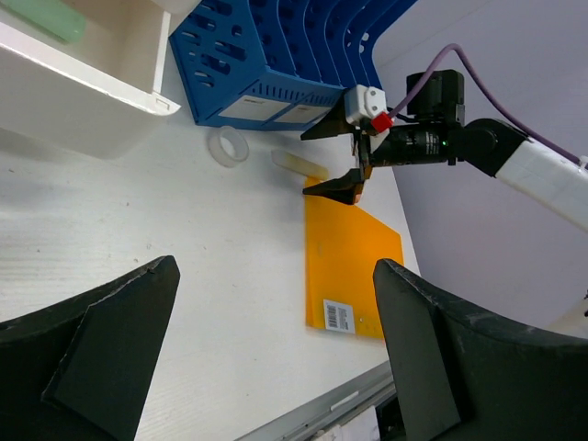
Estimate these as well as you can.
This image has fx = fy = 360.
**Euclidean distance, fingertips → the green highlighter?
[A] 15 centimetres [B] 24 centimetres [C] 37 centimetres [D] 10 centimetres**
B

